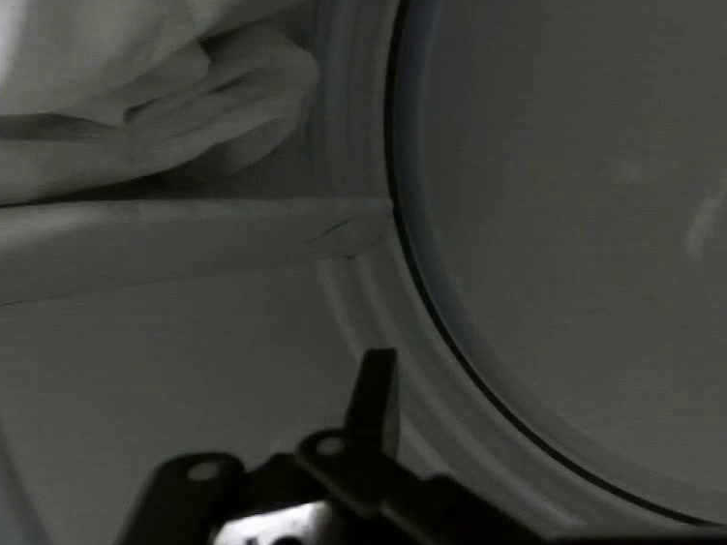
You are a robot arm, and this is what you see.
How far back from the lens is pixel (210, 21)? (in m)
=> around 0.346 m
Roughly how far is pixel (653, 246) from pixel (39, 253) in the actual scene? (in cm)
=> around 41.1 cm
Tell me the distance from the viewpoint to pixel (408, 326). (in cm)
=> around 60.9 cm
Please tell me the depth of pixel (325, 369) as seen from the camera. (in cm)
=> around 56.0 cm
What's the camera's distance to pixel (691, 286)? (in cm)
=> around 51.4 cm
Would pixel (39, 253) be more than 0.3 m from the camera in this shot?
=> yes
